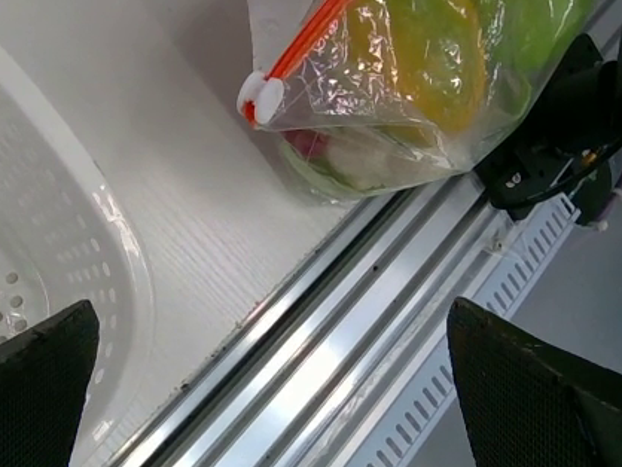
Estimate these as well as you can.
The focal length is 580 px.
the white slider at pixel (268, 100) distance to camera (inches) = 8
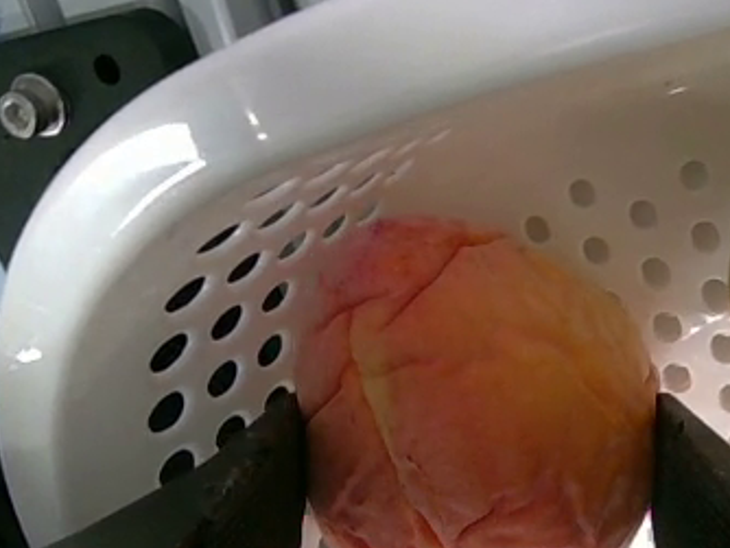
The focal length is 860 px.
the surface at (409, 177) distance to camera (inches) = 7
